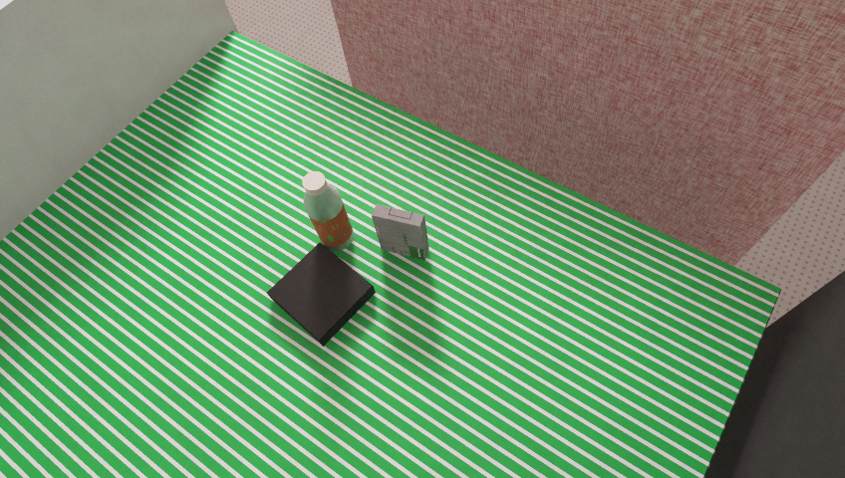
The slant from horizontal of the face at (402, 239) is 90 degrees.
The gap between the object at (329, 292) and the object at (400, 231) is 56 millimetres.
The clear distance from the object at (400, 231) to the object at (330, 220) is 48 millimetres.
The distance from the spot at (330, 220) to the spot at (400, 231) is 97 millimetres.
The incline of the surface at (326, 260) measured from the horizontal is 0 degrees.
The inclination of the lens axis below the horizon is 61 degrees.
